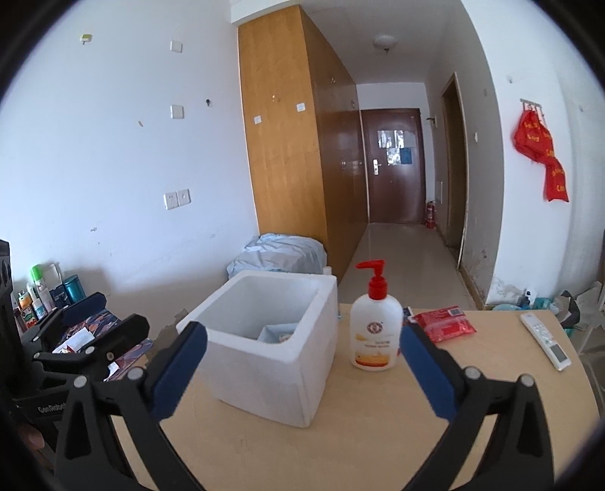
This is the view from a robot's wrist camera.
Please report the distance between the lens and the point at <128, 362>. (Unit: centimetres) 39 centimetres
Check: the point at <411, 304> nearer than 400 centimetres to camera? yes
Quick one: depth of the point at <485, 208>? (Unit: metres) 1.36 metres
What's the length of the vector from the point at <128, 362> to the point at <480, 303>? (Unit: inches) 81 inches
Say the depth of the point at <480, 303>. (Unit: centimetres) 140 centimetres
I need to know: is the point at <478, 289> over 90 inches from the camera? no
